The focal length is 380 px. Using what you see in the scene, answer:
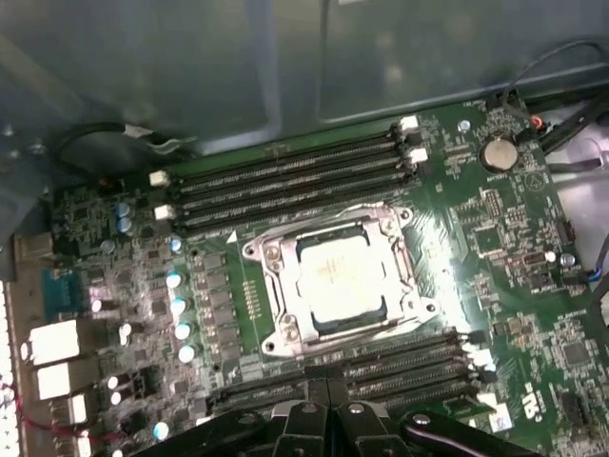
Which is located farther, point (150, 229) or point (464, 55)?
point (150, 229)

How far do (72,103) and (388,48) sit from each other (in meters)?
0.140

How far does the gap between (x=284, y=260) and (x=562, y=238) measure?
0.166 meters

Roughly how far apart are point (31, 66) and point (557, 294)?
278 millimetres

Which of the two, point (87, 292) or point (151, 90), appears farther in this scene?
point (87, 292)

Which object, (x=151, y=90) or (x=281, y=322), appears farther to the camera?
(x=281, y=322)

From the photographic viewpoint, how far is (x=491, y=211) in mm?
227

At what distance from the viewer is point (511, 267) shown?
22.1 centimetres

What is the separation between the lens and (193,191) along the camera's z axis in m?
0.224

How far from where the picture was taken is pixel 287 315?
0.699 ft

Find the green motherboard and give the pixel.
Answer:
(495, 248)

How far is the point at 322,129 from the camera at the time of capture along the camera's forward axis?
234 millimetres

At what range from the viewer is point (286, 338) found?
0.689 ft

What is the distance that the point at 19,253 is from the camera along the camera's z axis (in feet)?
0.637

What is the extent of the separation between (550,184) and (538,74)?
68 millimetres

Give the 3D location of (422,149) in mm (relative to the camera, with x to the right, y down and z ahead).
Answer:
(69, -47, 214)

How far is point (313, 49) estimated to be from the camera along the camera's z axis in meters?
0.158

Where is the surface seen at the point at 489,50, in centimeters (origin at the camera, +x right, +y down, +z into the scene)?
(9.5, -9.3, 19.1)

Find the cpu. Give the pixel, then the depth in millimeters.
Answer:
(340, 280), 212 millimeters
